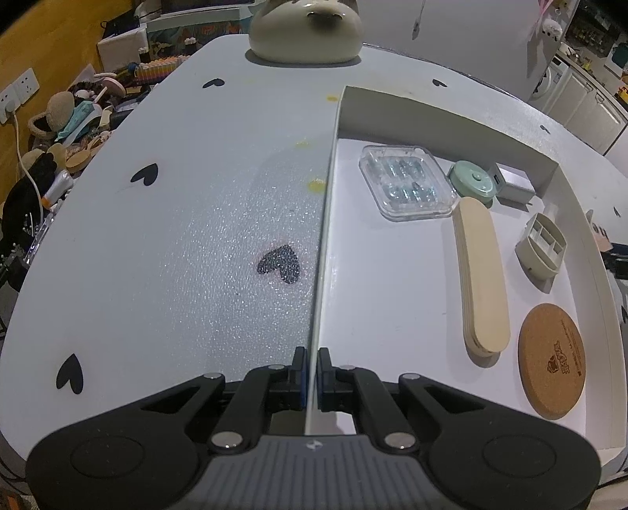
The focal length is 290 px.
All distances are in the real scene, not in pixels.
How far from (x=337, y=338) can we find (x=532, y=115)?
2.031 ft

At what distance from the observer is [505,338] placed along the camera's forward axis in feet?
0.546

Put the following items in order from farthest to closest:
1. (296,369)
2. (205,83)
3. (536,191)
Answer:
(205,83)
(536,191)
(296,369)

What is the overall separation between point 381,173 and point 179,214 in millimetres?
169

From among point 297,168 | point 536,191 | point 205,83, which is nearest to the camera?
point 297,168

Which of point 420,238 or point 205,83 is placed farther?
point 205,83

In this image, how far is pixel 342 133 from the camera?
0.848 feet

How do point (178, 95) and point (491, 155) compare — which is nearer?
point (491, 155)

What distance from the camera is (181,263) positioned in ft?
0.609

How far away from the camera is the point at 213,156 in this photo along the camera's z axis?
0.232 m

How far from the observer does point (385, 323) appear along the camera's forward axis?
0.180m

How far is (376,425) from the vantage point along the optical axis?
66 millimetres

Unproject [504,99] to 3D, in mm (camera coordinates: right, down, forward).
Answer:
(380, -372, 396)

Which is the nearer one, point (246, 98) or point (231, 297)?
point (231, 297)

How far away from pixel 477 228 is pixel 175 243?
0.230m

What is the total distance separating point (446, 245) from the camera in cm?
21.2

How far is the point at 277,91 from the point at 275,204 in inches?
7.38

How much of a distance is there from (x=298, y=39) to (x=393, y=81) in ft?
0.491

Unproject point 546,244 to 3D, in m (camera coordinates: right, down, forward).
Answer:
(0.226, -0.040, 0.214)

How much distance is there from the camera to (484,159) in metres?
0.258

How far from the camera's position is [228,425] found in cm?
6.5

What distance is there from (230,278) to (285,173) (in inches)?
4.05

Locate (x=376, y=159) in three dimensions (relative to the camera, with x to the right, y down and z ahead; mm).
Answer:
(57, -113, 239)
